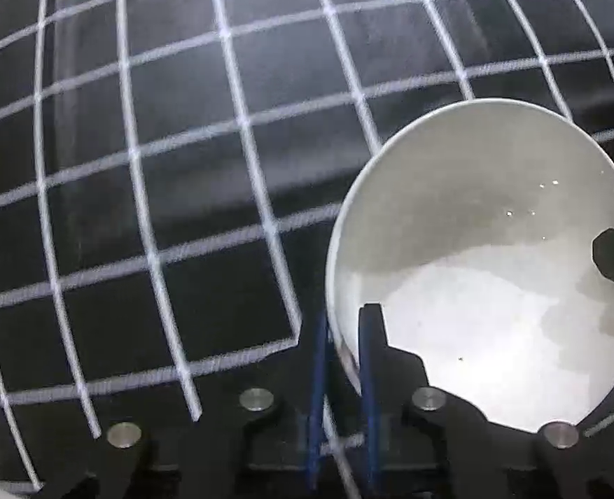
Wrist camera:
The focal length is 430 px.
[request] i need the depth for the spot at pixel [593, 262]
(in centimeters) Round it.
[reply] 14 centimeters
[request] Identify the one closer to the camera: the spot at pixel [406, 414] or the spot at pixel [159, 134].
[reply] the spot at pixel [406, 414]
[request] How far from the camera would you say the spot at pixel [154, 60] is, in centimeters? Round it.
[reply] 18 centimeters
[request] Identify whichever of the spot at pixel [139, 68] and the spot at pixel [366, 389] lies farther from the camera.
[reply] the spot at pixel [139, 68]
